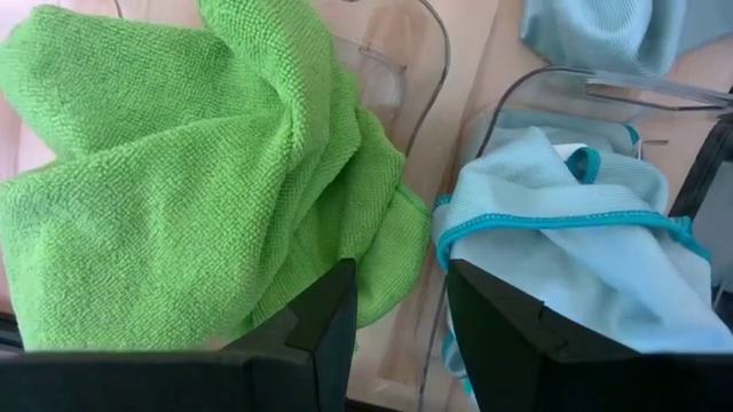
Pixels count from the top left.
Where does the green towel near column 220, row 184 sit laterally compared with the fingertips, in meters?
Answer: Looks like 0.069 meters to the left.
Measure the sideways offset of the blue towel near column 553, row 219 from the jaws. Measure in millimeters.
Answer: Approximately 69 millimeters to the right.
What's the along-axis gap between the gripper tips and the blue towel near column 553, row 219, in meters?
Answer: 0.051 meters.
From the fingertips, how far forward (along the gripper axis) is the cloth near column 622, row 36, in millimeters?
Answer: 126 millimeters or so.
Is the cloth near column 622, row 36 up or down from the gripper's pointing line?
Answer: It's up.
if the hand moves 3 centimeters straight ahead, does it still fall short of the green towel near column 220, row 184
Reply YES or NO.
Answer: YES
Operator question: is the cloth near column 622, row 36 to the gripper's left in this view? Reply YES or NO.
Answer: NO
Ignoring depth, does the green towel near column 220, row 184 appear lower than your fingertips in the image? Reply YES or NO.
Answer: NO.
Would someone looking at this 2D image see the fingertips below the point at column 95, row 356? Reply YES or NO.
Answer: NO.
